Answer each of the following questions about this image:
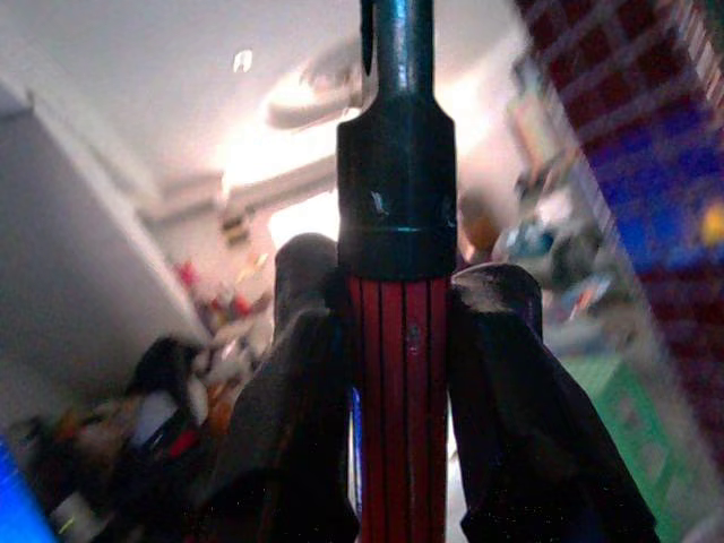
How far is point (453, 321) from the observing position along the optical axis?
3.41 inches

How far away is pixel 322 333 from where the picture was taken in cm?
7.0

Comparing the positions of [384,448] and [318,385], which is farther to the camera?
[384,448]

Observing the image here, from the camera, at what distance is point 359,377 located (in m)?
0.092

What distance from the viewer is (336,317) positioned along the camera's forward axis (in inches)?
2.91

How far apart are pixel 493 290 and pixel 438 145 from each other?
30mm

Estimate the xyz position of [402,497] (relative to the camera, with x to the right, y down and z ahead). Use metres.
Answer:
(0.007, 0.048, 0.096)

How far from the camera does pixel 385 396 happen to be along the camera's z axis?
0.294ft

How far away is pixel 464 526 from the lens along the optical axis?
69 millimetres

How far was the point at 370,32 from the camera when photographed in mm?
75

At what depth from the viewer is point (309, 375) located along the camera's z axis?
6.5 centimetres

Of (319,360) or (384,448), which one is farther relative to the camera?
(384,448)

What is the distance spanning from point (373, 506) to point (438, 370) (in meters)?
0.035

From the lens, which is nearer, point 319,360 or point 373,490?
point 319,360

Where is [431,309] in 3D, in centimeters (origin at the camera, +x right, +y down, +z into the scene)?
(1.2, 0.7, 8.4)

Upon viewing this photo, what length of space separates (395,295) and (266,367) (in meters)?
0.026

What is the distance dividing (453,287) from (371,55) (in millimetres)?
44

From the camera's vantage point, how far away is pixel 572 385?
2.63 inches

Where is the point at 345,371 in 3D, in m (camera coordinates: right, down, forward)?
(-0.003, 0.017, 0.075)
